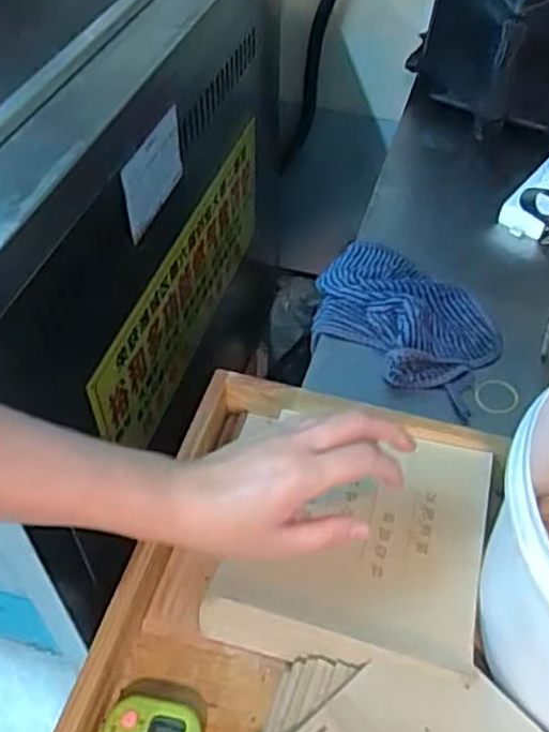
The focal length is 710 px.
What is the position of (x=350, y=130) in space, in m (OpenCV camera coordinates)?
(0.157, -0.483, 1.425)

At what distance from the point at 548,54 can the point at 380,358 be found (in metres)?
0.446

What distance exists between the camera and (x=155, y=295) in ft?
3.069

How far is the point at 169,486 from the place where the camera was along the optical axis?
41.7 centimetres

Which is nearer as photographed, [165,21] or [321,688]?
[321,688]

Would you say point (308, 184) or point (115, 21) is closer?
point (115, 21)

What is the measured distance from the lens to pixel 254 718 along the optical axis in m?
0.477

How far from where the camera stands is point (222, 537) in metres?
0.417

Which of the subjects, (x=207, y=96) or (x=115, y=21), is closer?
(x=115, y=21)

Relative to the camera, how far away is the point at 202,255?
3.565 ft

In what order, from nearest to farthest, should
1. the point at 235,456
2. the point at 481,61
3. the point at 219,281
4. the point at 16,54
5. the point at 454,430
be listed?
the point at 235,456 → the point at 454,430 → the point at 16,54 → the point at 481,61 → the point at 219,281

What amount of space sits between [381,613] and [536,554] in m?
0.156

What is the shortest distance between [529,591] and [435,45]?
2.445ft

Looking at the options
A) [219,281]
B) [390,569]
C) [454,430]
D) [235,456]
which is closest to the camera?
[235,456]

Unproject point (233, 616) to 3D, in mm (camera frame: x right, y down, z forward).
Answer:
(-26, 164, 481)

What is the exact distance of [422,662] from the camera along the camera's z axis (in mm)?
467

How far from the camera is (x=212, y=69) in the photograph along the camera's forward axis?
0.948 m

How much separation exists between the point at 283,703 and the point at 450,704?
10.4 cm

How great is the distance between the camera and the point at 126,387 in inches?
36.25

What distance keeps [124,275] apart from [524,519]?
59.1 centimetres

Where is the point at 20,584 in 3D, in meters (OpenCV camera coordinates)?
(-0.316, 0.272, 0.927)

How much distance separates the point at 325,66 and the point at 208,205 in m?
0.436

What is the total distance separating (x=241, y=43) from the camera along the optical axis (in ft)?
3.311
